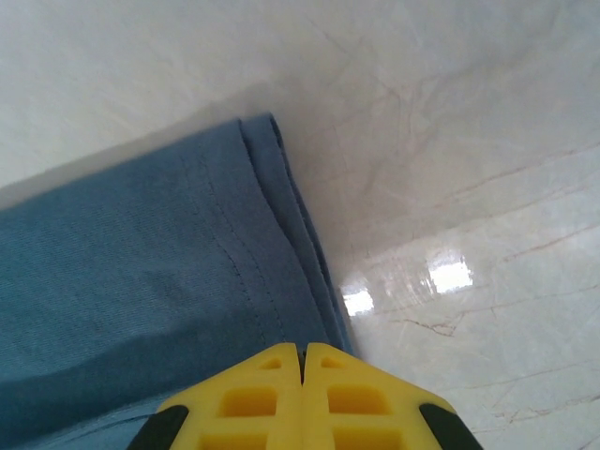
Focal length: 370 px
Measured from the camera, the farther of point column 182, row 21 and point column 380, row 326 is point column 380, row 326.
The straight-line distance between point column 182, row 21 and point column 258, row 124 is 3.3 cm.
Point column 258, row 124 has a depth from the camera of 10.3 cm.
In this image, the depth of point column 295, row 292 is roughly 11.3 cm.
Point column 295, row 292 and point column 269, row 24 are 7.6 cm apart.
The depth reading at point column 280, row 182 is 10.6 cm.
